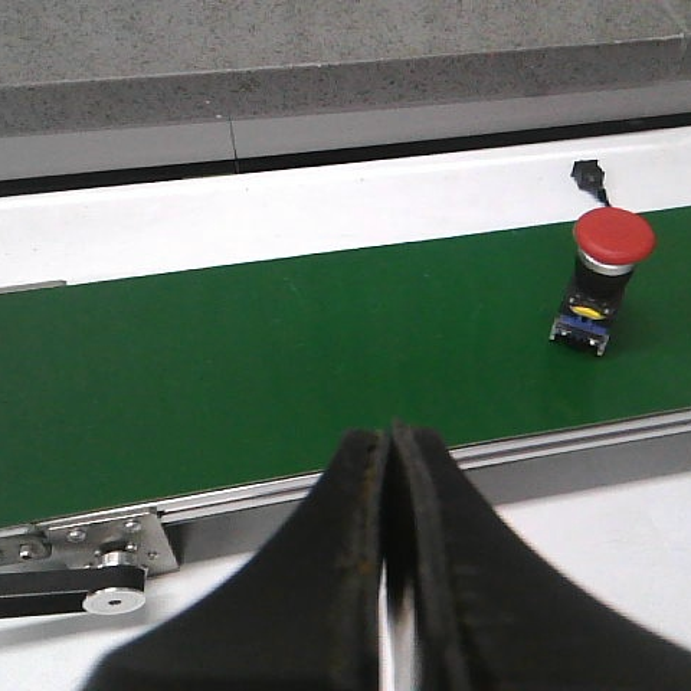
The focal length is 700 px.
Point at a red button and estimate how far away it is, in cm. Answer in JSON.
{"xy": [615, 236], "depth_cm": 33.3}
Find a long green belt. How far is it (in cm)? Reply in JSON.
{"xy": [136, 389], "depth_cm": 36.8}
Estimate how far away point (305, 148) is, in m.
0.599
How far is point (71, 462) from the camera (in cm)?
33.9
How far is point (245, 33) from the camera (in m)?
0.556
